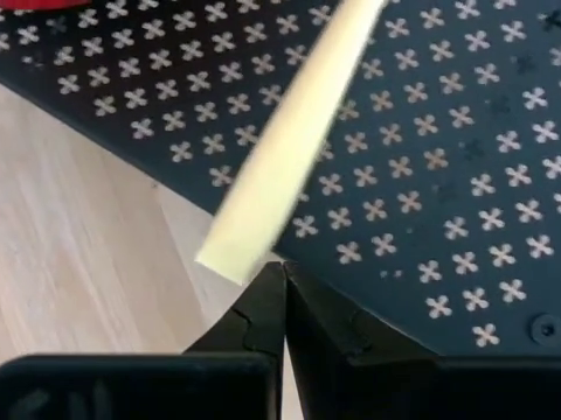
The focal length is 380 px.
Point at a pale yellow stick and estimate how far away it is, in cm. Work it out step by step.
Position in the image: (254, 215)
Endpoints: (270, 120), (320, 147)
Size in the image = sqrt((320 - 270)^2 + (147 - 120)^2) = 57 px
True size: about 1.8 cm
Distance from the camera = focal length * true size / size in the image = 380 * 1.8 / 57 = 12.0 cm
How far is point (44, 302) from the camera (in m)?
0.271
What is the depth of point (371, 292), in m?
0.118
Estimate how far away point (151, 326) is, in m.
0.262
